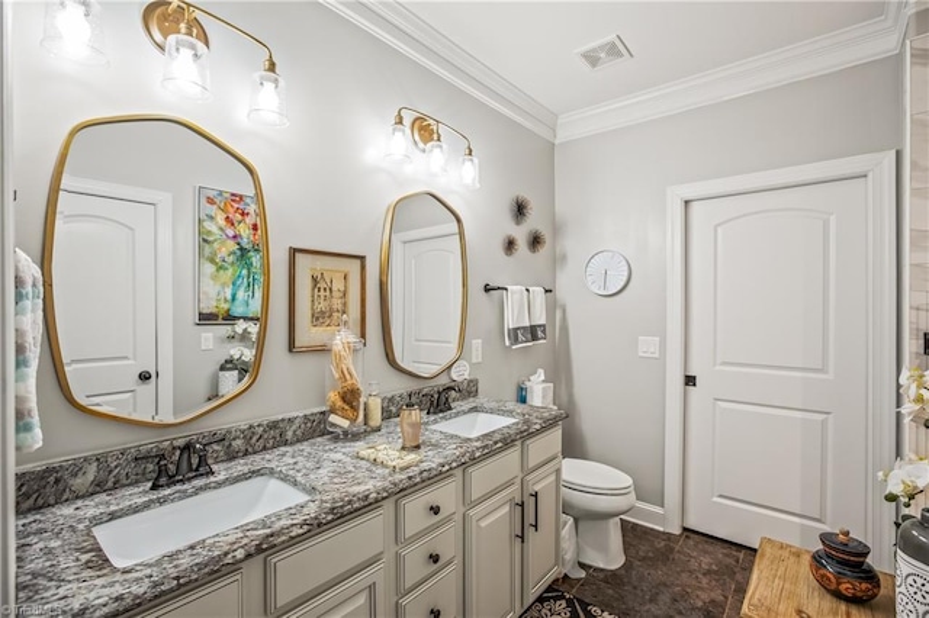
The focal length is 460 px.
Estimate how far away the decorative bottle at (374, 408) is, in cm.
178.5
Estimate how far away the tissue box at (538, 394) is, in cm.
282.2
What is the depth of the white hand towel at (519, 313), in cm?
268.0
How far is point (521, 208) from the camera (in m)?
2.84
